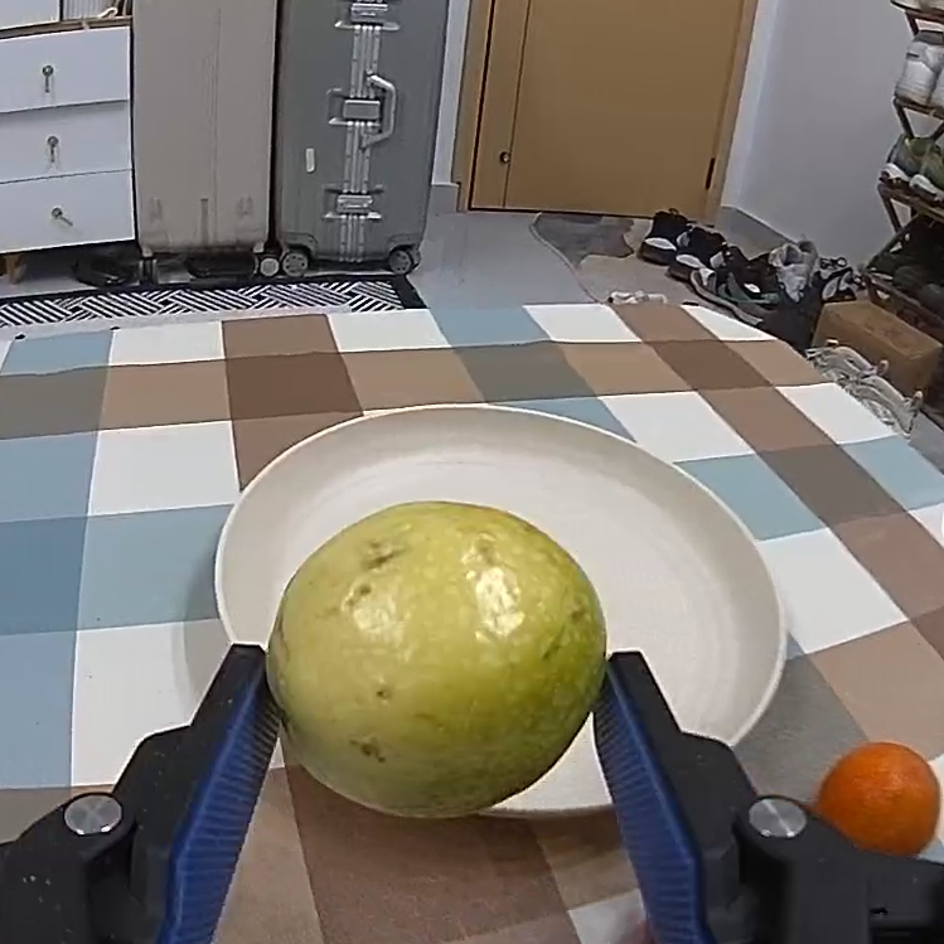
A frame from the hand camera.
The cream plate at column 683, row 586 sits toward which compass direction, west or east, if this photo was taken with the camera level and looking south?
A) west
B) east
A

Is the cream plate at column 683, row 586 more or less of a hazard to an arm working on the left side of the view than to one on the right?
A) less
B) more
A

